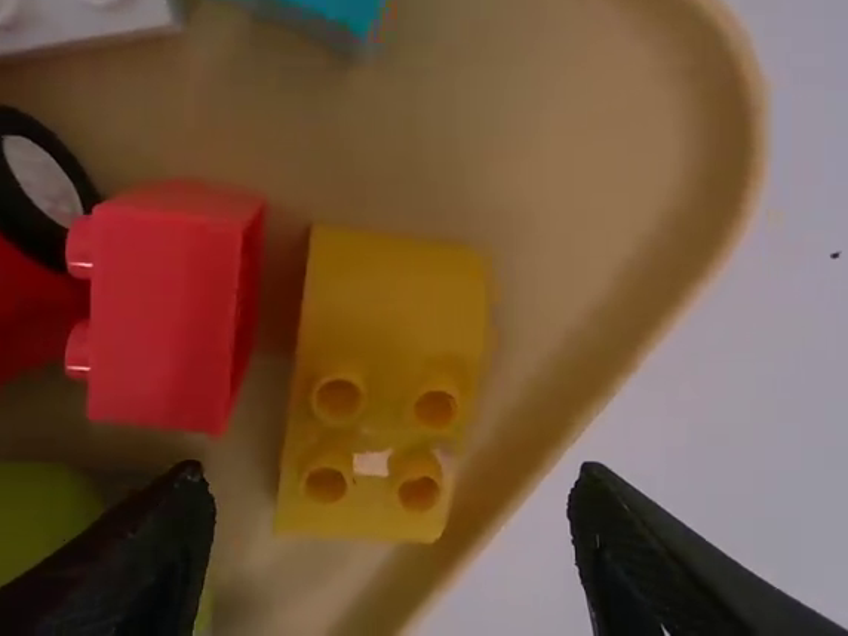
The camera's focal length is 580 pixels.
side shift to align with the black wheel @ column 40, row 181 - left by 5.2cm
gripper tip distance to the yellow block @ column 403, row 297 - 3.3cm
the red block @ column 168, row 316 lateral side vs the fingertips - left
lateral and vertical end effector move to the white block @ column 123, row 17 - left by 4.1cm / up by 7.1cm
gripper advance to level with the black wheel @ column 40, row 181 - 1.4cm
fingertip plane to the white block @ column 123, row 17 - 2.8cm
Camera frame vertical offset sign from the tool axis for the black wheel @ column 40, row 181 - up
